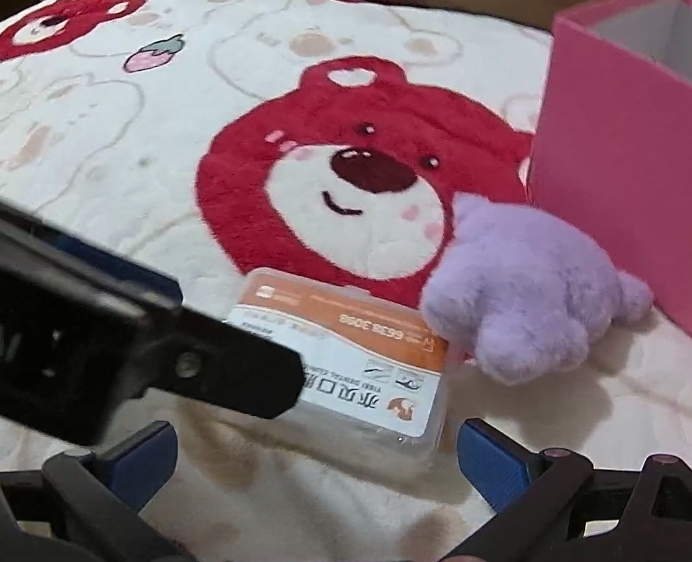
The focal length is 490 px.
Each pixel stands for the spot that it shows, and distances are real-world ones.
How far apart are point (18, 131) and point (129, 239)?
22.8cm

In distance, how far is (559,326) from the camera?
15.6 cm

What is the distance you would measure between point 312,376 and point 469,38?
353mm

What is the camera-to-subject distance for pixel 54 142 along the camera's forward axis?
1.071 feet

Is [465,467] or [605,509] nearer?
[605,509]

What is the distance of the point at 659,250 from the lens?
0.19 m

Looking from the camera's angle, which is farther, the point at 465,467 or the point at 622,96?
the point at 622,96

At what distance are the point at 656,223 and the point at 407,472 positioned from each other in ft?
0.50

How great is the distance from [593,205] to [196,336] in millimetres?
195

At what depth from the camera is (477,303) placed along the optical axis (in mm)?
158

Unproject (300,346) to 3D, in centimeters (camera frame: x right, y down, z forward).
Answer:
(-1.6, 2.3, 17.0)

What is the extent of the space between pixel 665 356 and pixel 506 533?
17.8cm

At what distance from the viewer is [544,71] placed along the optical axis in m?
0.35

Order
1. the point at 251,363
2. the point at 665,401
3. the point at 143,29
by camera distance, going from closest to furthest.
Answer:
the point at 251,363 → the point at 665,401 → the point at 143,29

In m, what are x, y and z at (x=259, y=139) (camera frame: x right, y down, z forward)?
(-0.054, -0.091, 0.302)

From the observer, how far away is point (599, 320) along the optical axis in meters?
0.18

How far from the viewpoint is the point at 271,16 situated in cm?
45.7

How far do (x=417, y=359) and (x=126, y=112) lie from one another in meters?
0.31

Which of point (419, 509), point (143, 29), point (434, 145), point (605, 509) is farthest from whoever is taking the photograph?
point (143, 29)

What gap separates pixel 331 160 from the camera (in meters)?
0.28

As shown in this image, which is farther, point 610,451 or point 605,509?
point 610,451

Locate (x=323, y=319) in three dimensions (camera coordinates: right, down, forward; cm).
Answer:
(-0.8, 1.4, 17.9)

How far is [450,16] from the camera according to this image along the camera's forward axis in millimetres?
414
